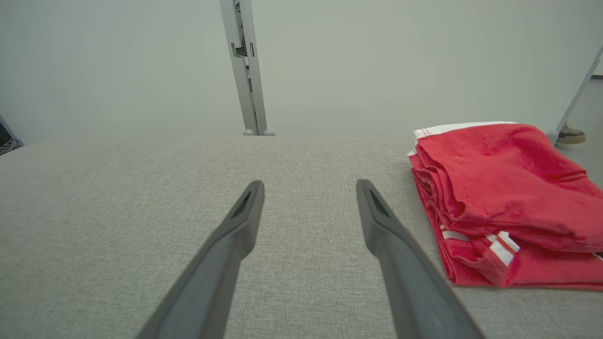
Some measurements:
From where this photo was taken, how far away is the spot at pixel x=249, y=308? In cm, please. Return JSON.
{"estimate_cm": 19.0}
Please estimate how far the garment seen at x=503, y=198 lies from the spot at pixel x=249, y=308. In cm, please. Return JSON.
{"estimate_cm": 24.0}
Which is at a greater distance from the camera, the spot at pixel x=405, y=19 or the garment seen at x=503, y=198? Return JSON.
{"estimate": "spot at pixel x=405, y=19"}
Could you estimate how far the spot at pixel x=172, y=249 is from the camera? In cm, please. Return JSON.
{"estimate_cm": 23.6}
